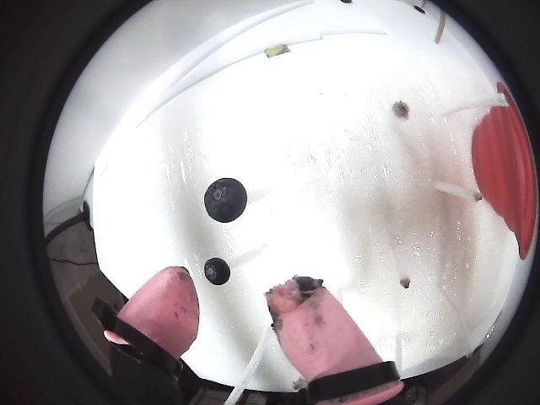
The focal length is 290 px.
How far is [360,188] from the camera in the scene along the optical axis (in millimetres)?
176

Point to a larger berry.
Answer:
(225, 200)

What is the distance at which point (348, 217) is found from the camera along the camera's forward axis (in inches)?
6.96

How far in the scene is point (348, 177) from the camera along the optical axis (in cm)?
17.6
